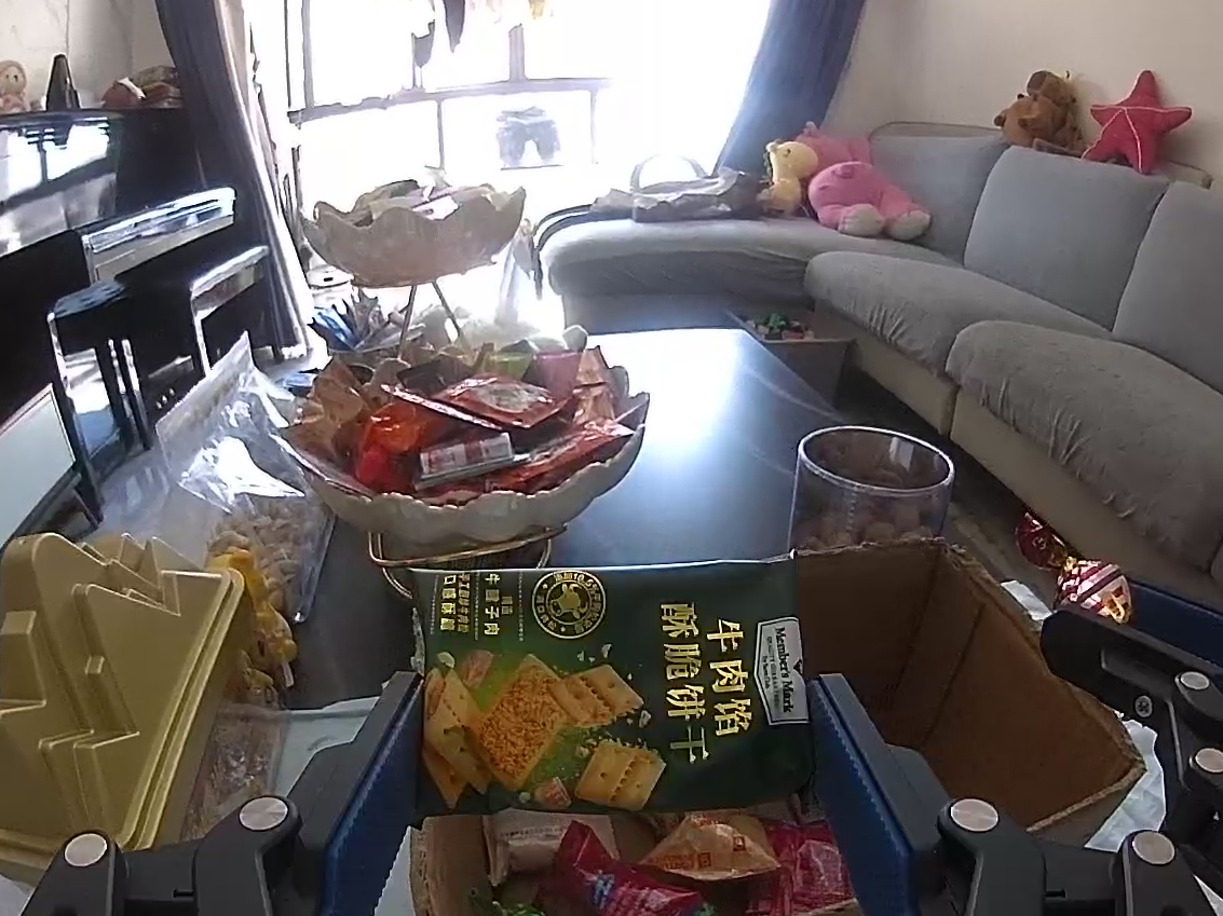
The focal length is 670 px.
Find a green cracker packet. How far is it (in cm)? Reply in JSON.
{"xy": [652, 687], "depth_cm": 11.4}
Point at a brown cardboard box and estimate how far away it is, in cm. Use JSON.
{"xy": [939, 654], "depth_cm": 28.6}
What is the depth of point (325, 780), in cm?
8.2
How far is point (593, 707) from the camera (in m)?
0.111
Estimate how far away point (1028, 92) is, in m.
1.507
